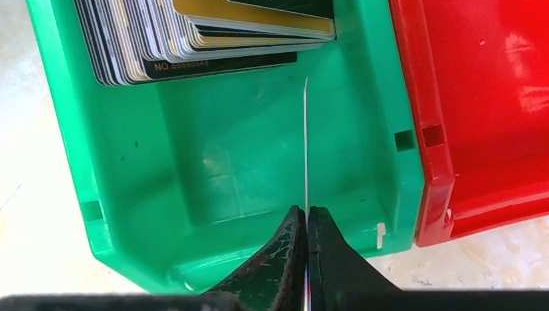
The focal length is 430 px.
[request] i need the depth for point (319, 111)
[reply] About 21.8 cm.
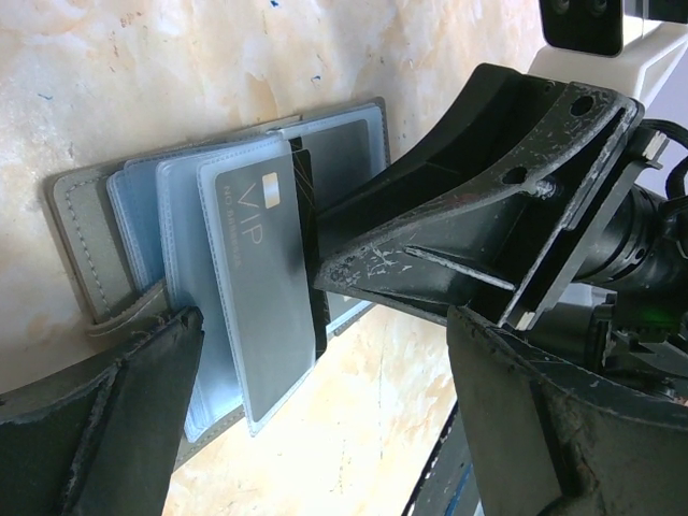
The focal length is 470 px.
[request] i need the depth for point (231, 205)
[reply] About 13.8 cm.
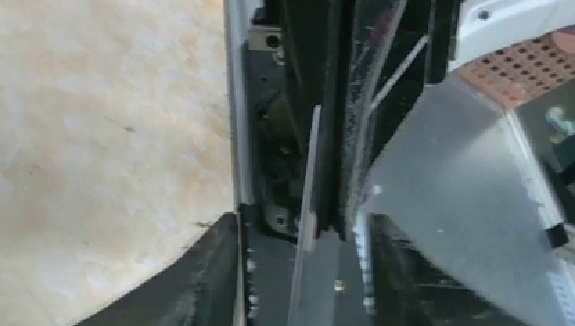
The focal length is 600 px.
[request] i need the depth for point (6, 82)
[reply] About 35.3 cm.
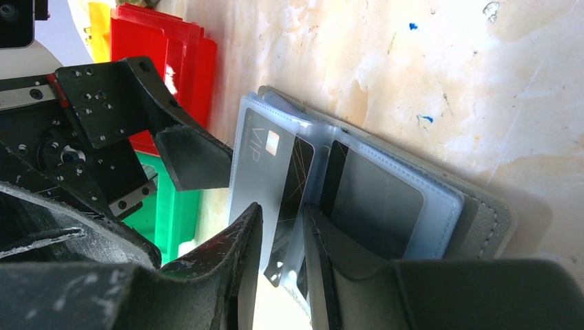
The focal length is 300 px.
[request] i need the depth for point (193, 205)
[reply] About 32.2 cm.
